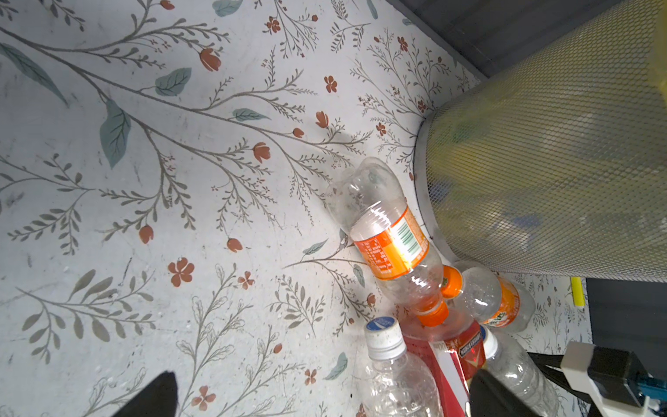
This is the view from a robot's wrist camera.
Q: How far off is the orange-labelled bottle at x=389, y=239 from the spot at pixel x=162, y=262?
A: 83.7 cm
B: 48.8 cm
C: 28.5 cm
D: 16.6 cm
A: D
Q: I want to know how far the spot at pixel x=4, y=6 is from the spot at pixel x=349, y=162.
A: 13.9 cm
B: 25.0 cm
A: B
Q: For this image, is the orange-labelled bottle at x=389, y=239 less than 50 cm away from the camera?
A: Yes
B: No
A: A
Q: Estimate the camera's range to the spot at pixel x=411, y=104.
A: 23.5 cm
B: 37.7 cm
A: B
